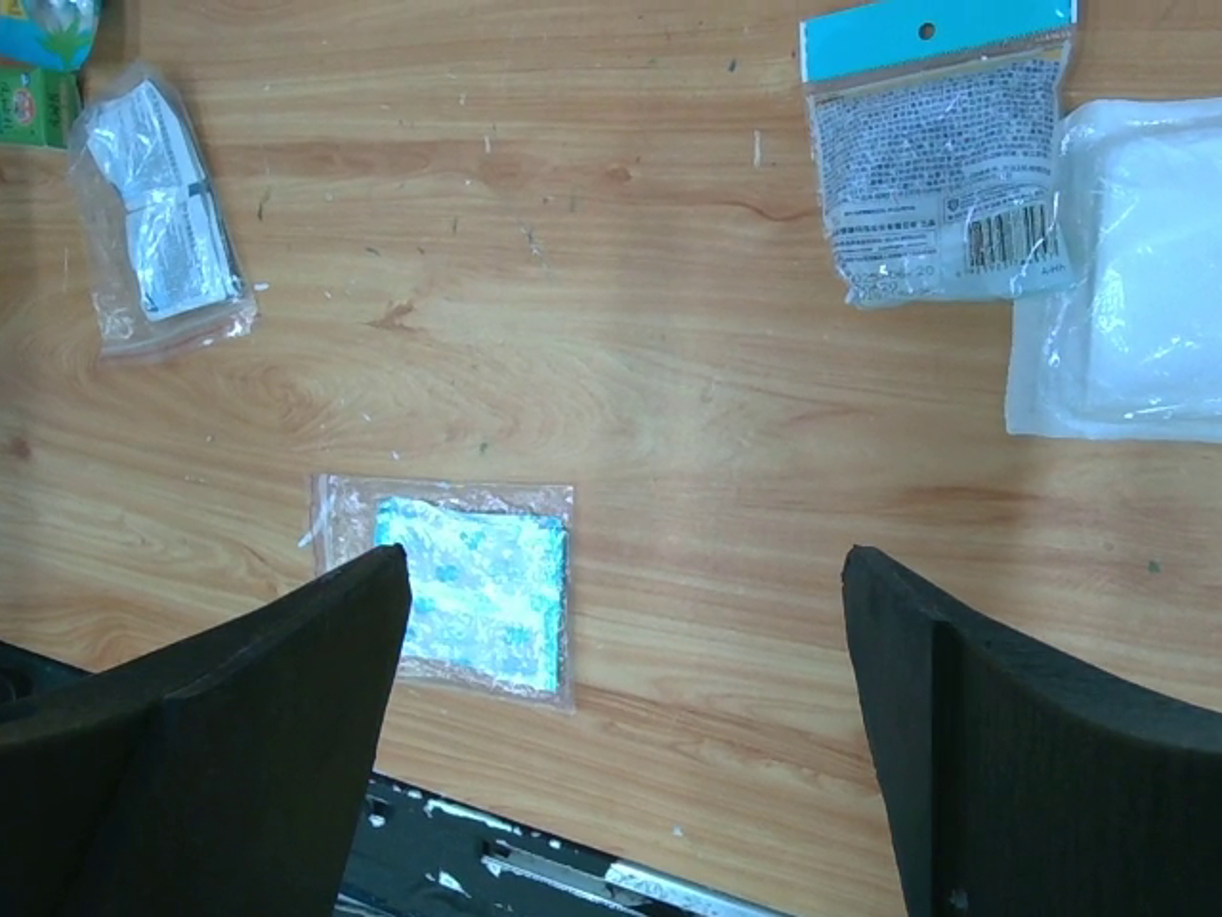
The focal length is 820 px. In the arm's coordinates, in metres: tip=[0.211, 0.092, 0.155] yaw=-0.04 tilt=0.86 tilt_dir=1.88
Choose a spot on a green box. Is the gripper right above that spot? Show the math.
Green box: at (20, 96)
Going straight down, the gripper lands at: (795, 482)
Error right in the image ≈ -0.358 m
Error up in the image ≈ 0.166 m
Image right, in the arm's axes = (cos(yaw), sin(yaw)) = (cos(-0.04), sin(-0.04)) = (0.999, -0.040)
Image up, in the arm's axes = (-sin(yaw), cos(yaw)) = (0.040, 0.999)
Move = error right × image right + error up × image up = -0.358 × (0.999, -0.040) + 0.166 × (0.040, 0.999) = (-0.351, 0.180) m
New position = tip + move = (0.211, 0.092) + (-0.351, 0.180) = (-0.140, 0.272) m
Distance to move = √((-0.351)² + 0.180²) = 0.394 m
Lined up (within 0.02 m)? 0.394 ≥ 0.02, so no
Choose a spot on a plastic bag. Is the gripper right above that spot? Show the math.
Plastic bag: at (172, 297)
Going straight down, the gripper lands at: (795, 482)
Error right in the image ≈ -0.283 m
Error up in the image ≈ 0.073 m
Image right, in the arm's axes = (cos(yaw), sin(yaw)) = (cos(-0.04), sin(-0.04)) = (0.999, -0.040)
Image up, in the arm's axes = (-sin(yaw), cos(yaw)) = (0.040, 0.999)
Move = error right × image right + error up × image up = -0.283 × (0.999, -0.040) + 0.073 × (0.040, 0.999) = (-0.280, 0.084) m
New position = tip + move = (0.211, 0.092) + (-0.280, 0.084) = (-0.069, 0.176) m
Distance to move = √((-0.280)² + 0.084²) = 0.292 m
Lined up (within 0.02 m)? 0.292 ≥ 0.02, so no
